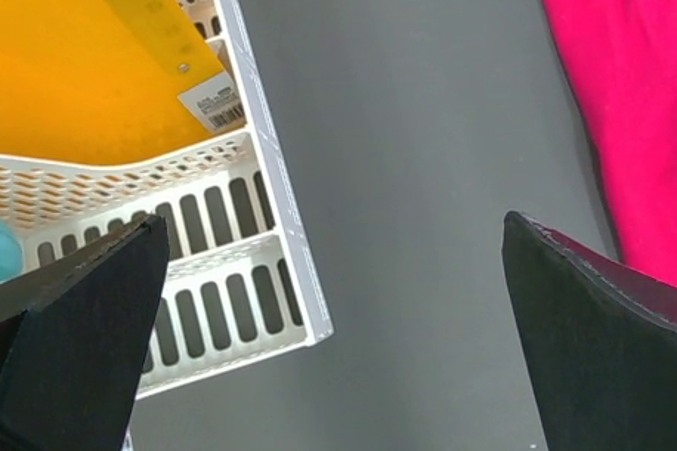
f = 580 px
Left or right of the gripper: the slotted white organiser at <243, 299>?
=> left
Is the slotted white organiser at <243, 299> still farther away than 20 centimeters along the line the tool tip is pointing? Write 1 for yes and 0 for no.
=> 0
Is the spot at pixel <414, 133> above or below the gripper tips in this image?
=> above
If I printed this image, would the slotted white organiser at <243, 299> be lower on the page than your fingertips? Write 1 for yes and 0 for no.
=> 1
